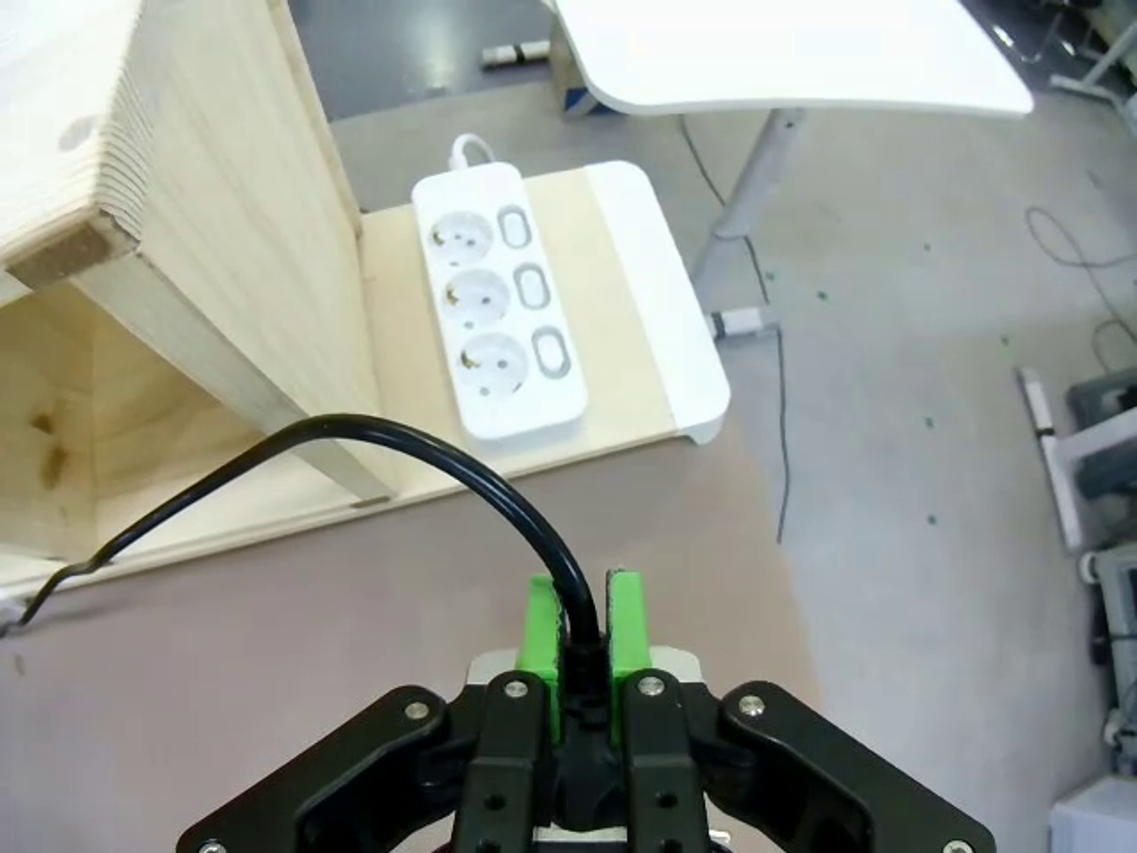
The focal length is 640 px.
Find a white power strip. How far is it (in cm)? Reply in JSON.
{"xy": [496, 327], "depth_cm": 34.7}
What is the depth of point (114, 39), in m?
0.09
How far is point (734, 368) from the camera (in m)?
1.41
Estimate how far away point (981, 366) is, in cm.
146.8
